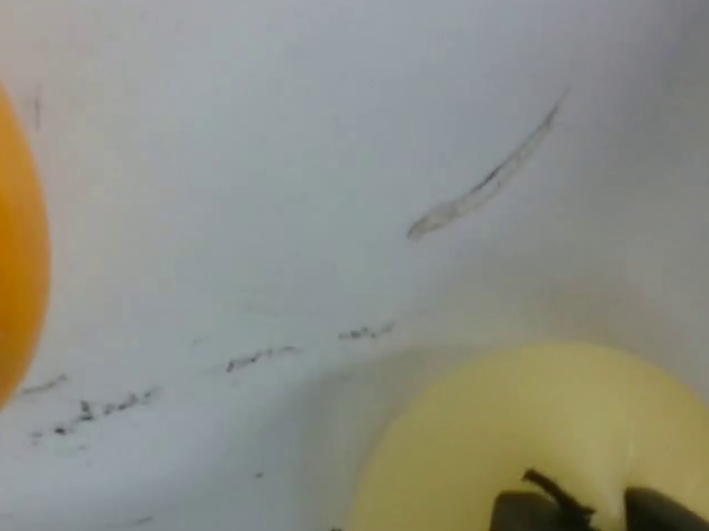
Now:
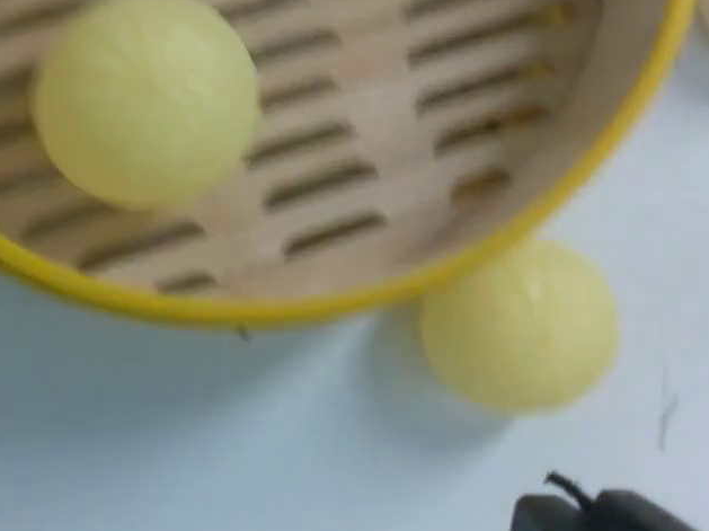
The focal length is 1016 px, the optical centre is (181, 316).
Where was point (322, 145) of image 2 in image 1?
out of view
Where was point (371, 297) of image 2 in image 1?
out of view
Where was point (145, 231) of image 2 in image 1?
out of view
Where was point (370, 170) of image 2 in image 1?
out of view
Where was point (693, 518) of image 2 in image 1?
out of view
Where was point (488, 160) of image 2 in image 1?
out of view
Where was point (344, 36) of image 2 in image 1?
out of view
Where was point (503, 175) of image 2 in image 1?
out of view
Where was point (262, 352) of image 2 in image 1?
out of view
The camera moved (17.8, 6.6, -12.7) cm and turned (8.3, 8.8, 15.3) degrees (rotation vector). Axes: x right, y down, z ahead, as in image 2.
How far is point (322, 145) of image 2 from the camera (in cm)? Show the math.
In image 1: out of view, so can't triangulate
Depth ≈ 27.4 cm
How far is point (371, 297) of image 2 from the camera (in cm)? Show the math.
In image 1: out of view, so can't triangulate
Depth ≈ 24.0 cm
